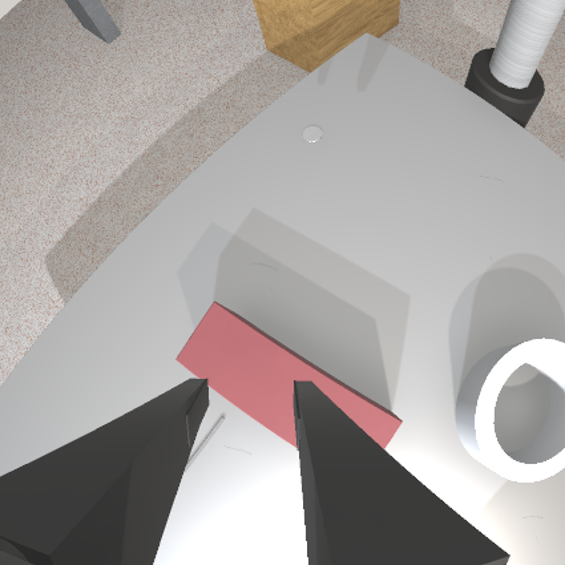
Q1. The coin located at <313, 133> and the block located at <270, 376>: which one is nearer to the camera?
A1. The block

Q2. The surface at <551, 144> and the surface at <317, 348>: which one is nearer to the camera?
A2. The surface at <317, 348>

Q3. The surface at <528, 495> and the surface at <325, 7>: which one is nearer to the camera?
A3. The surface at <528, 495>

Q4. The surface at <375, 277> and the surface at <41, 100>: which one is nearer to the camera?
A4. The surface at <375, 277>

